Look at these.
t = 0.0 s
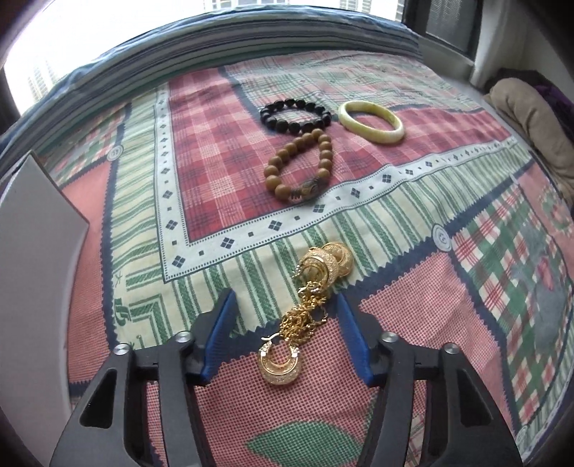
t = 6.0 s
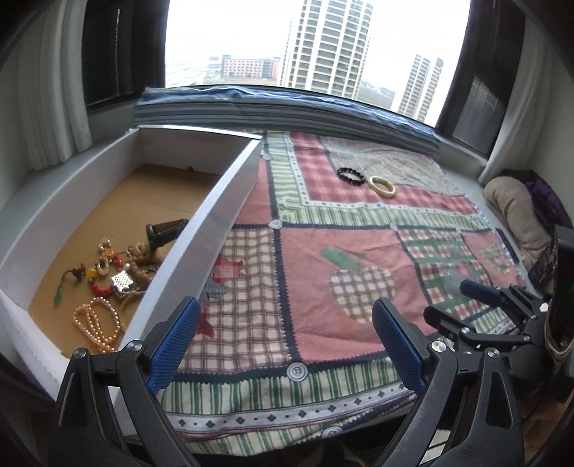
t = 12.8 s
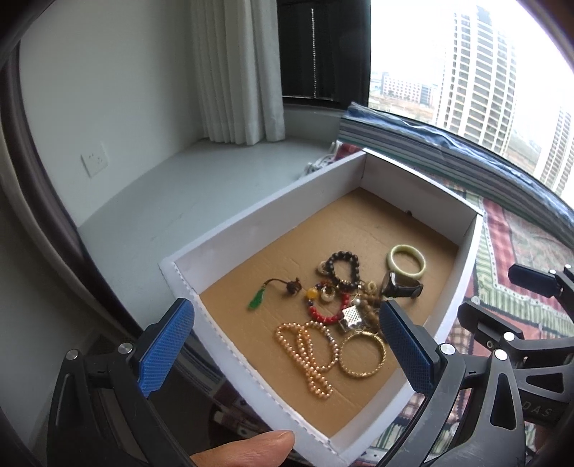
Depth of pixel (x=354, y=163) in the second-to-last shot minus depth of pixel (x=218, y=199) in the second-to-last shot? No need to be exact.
33 centimetres.
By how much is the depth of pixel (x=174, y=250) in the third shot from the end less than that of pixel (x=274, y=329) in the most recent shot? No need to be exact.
16 centimetres.
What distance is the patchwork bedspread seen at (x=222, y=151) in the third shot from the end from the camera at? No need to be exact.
19 centimetres.
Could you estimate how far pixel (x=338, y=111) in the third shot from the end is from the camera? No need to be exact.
21 centimetres.
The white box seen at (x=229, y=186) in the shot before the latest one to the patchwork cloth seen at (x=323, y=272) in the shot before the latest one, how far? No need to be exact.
18 centimetres.
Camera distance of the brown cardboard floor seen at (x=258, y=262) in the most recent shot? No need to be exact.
38 centimetres.
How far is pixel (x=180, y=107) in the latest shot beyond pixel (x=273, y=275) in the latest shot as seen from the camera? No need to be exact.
35 centimetres.
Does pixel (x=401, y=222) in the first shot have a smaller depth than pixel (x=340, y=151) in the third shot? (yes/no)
Yes.
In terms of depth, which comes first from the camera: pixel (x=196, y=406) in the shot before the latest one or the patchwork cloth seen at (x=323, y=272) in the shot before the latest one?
Pixel (x=196, y=406) in the shot before the latest one.
